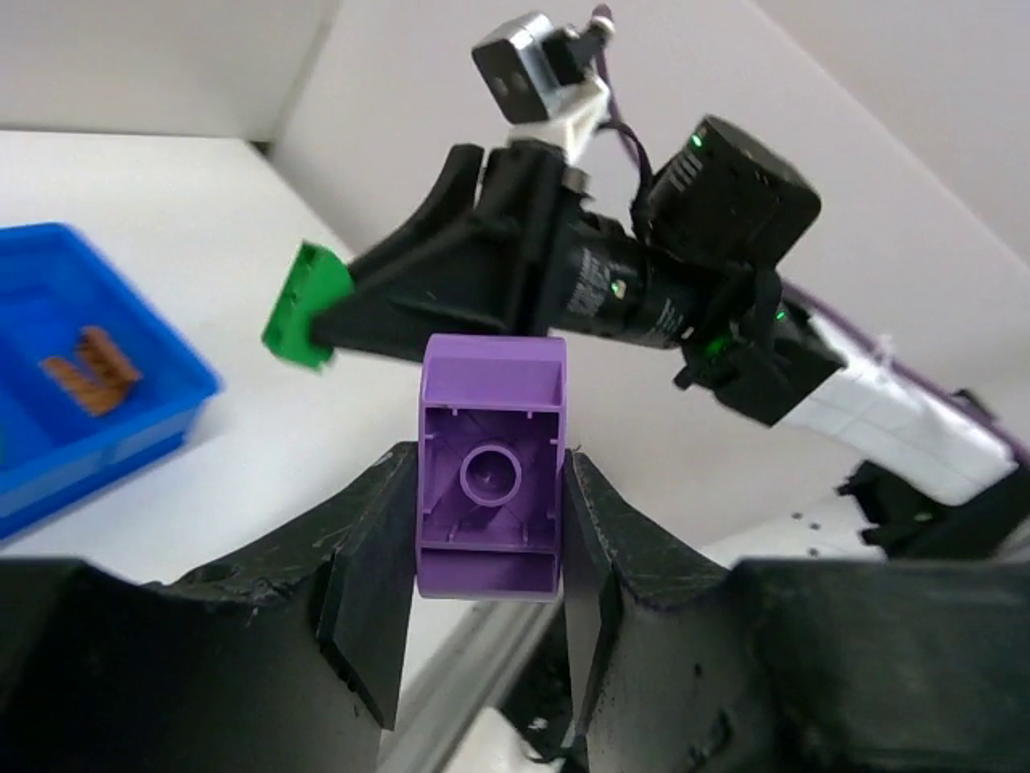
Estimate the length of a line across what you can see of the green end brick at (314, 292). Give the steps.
Actual span ≈ 4.6 cm
Opposite edges: (292, 360), (328, 250)
Span in the image = √((328 - 292)² + (360 - 250)²) = 116 px
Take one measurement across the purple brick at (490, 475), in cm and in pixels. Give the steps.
Actual span ≈ 5.9 cm
Opposite edges: (487, 598), (494, 337)
Span in the image = √((494 - 487)² + (598 - 337)²) = 261 px
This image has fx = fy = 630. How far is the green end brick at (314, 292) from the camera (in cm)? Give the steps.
Distance = focal length · actual span / span in the image = 630 · 4.6 / 116 = 25.0 cm
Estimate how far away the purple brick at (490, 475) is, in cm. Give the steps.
Distance = focal length · actual span / span in the image = 630 · 5.9 / 261 = 14.2 cm
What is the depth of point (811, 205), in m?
0.30
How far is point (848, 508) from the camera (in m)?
0.50
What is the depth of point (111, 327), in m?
0.53
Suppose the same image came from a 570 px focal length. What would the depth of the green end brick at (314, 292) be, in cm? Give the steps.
Distance = focal length · actual span / span in the image = 570 · 4.6 / 116 = 22.6 cm
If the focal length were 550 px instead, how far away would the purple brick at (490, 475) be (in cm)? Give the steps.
Distance = focal length · actual span / span in the image = 550 · 5.9 / 261 = 12.4 cm
